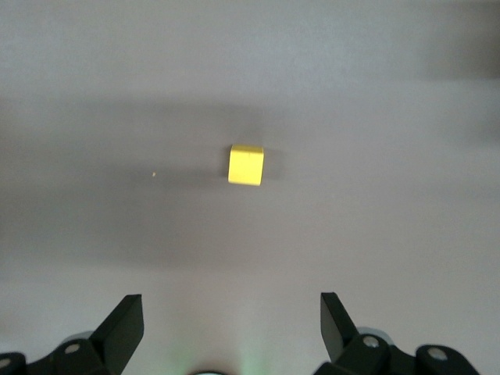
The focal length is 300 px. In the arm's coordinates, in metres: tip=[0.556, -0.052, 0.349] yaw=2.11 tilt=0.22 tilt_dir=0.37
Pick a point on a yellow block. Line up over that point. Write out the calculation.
Yellow block: pixel (244, 166)
Spot straight below the gripper: (249, 163)
Error right in the picture ~ -0.007 m
Error up in the picture ~ -0.004 m
Picture right, in the arm's axes = (cos(yaw), sin(yaw)) = (cos(2.11), sin(2.11)) = (-0.513, 0.858)
Picture up, in the arm's axes = (-sin(yaw), cos(yaw)) = (-0.858, -0.513)
Move = error right * picture right + error up * picture up = -0.007 * (-0.513, 0.858) + (-0.004) * (-0.858, -0.513) = (0.007, -0.004) m
Goal = tip + move = (0.556, -0.052) + (0.007, -0.004) = (0.563, -0.056) m
Distance to move = sqrt(0.007**2 + (-0.004)**2) = 0.008 m
Lined up already (within 0.02 m)? 0.008 < 0.02, so yes
